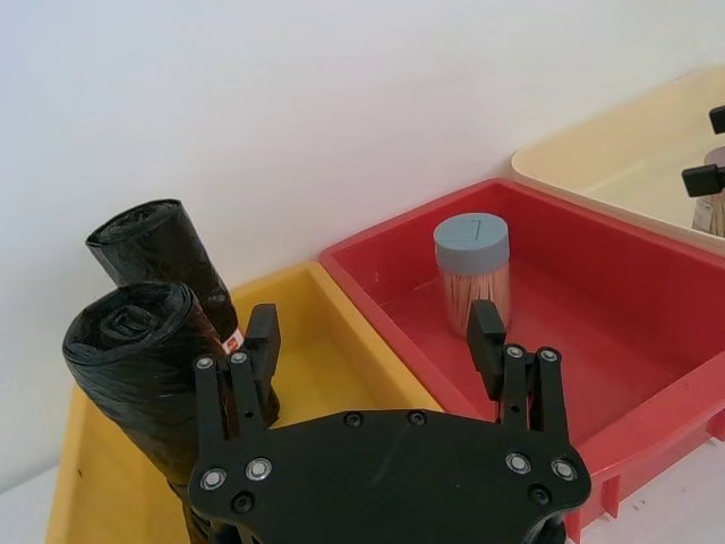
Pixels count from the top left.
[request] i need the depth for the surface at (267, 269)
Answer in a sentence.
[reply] The distance from the camera to the surface at (267, 269) is 13.6 inches.
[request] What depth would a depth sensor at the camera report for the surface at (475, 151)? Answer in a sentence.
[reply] The picture puts the surface at (475, 151) at a depth of 15.8 inches.
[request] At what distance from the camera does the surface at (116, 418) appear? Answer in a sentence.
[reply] From the lens, the surface at (116, 418) is about 5.9 inches away.
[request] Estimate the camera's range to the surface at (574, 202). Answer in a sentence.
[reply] From the lens, the surface at (574, 202) is about 13.4 inches away.
